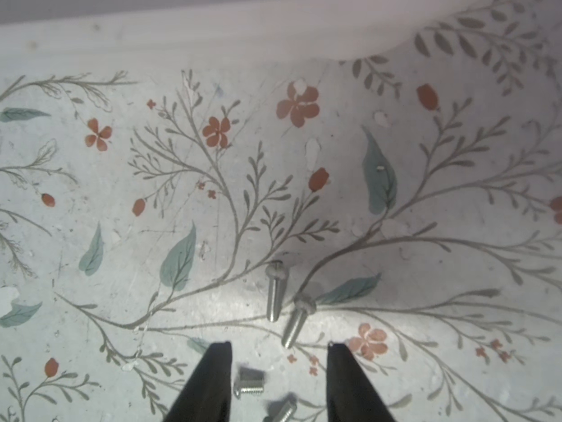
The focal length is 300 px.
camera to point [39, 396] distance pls 171 millimetres
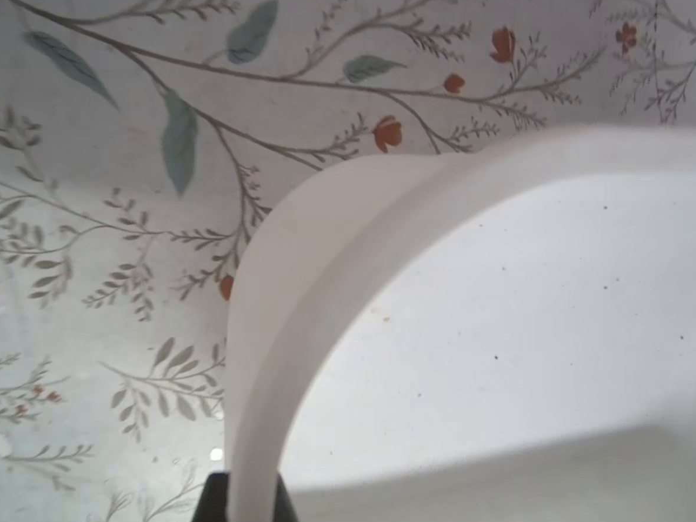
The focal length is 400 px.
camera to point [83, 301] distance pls 142 millimetres
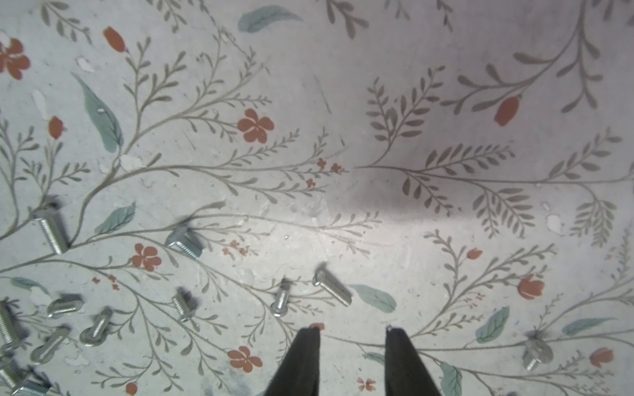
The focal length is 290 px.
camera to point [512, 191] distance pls 115 millimetres
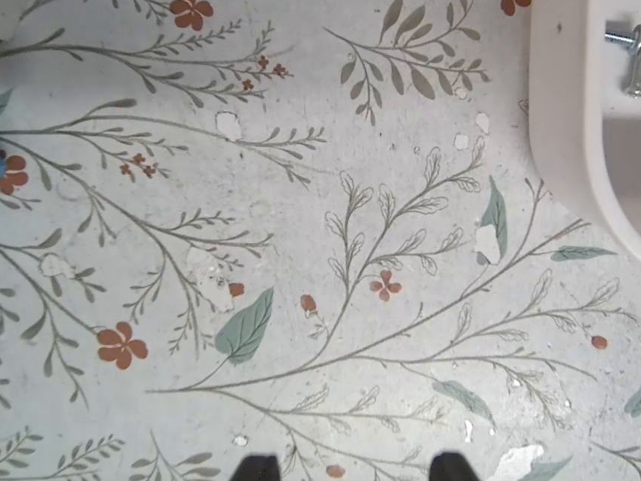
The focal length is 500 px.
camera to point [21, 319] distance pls 212 millimetres
